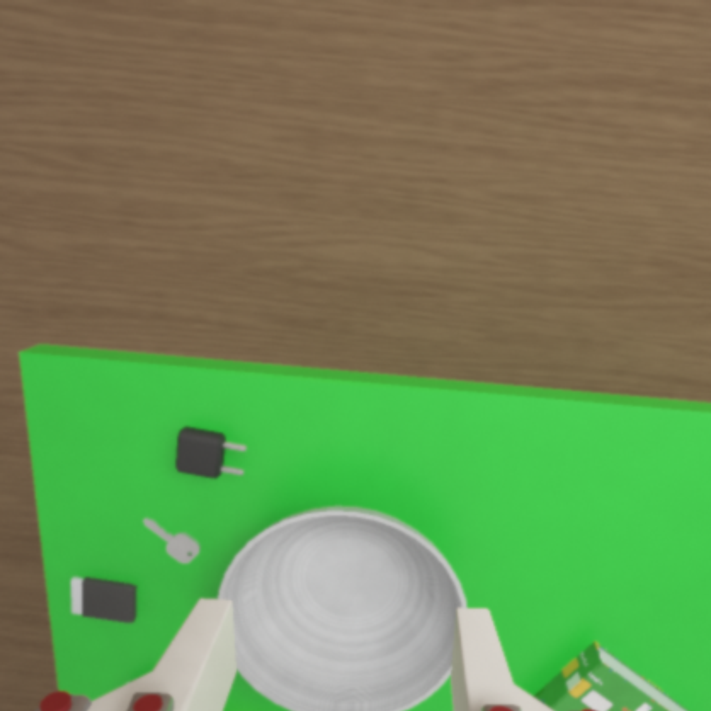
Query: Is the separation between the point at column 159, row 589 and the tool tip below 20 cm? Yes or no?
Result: no
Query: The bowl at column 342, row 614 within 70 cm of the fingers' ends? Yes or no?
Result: yes
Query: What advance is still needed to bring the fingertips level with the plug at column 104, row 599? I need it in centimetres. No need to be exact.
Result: The plug at column 104, row 599: 30 cm.
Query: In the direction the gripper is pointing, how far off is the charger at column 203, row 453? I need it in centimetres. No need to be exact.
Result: Roughly 29 cm ahead of the tips.
